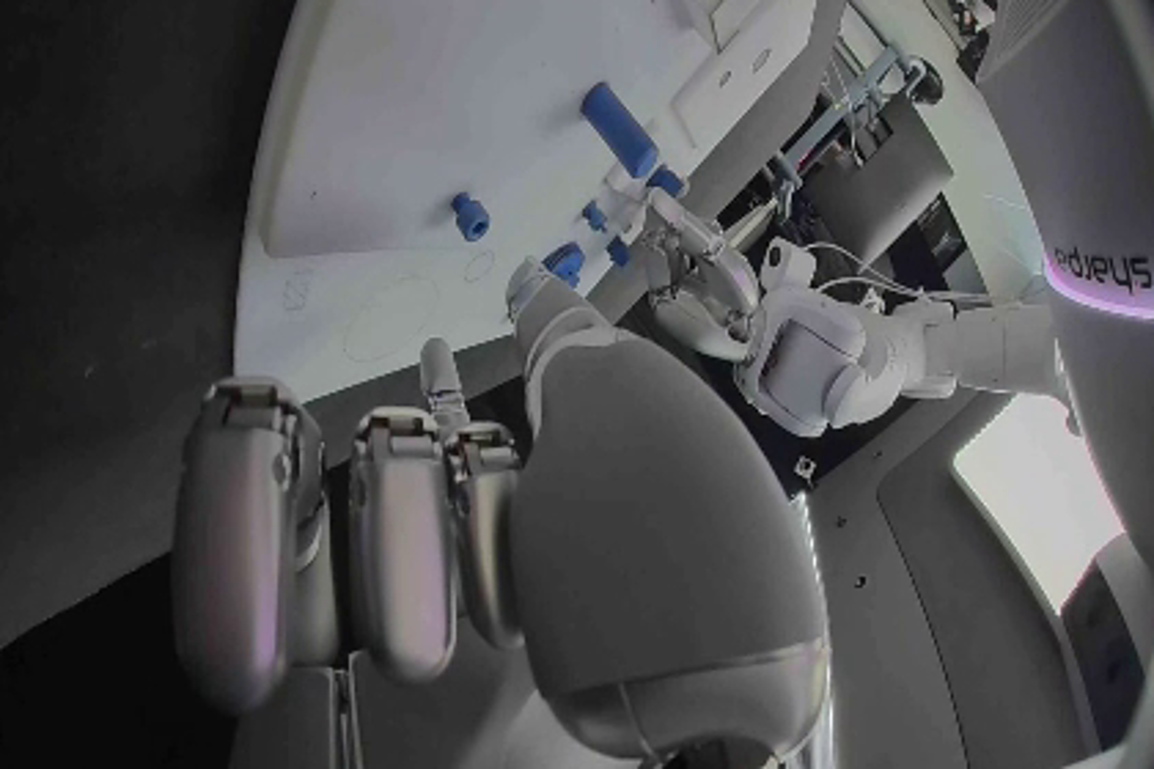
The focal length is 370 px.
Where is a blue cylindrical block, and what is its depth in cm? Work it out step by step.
Pixel: (630, 144)
Edge pixels: (588, 91), (650, 168)
Size in the image = √((650 - 588)² + (168 - 91)²) = 99 px
True size ≈ 3.9 cm
Depth = focal length × true size / size in the image = 370 × 3.9 / 99 = 14.6 cm
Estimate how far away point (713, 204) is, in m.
0.55
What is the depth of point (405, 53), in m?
0.08
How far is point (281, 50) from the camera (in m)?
0.07
